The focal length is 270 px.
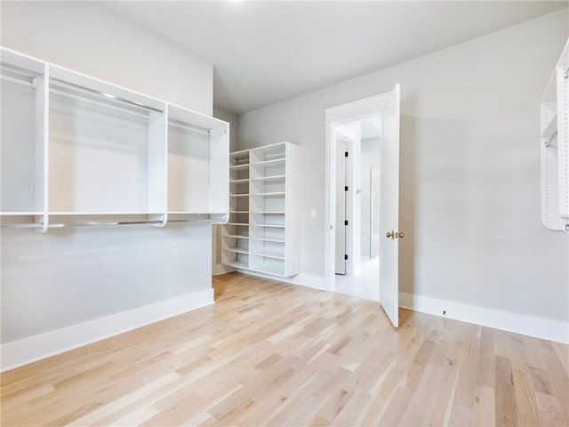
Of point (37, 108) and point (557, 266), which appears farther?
point (557, 266)

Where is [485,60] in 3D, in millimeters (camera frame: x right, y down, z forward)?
(1925, -1466, 2557)

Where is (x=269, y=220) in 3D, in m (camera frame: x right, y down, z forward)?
(-0.24, 0.11, 4.33)

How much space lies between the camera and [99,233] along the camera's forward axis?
7.23 feet

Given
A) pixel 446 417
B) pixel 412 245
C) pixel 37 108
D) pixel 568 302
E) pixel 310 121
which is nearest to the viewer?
pixel 446 417

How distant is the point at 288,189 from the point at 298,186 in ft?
0.68

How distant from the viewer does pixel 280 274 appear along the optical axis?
3.78m

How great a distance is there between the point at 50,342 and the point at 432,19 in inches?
159

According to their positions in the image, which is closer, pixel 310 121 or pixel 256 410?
pixel 256 410

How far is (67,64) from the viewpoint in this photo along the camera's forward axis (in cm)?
206

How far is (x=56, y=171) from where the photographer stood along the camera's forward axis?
201 centimetres

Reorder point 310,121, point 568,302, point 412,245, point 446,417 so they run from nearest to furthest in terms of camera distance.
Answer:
point 446,417 < point 568,302 < point 412,245 < point 310,121

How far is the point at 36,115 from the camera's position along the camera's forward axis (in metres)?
1.86

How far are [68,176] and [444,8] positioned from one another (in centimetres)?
332

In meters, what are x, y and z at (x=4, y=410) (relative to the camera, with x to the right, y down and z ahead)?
(-1.48, 1.04, 1.42)

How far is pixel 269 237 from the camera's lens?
420 cm

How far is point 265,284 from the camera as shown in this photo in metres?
3.94

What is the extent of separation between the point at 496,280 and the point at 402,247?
867 mm

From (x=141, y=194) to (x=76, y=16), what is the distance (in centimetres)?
146

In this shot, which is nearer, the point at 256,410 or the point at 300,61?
the point at 256,410

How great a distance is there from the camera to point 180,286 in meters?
2.82

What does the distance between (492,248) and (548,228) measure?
422 mm

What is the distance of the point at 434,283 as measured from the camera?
2.82m
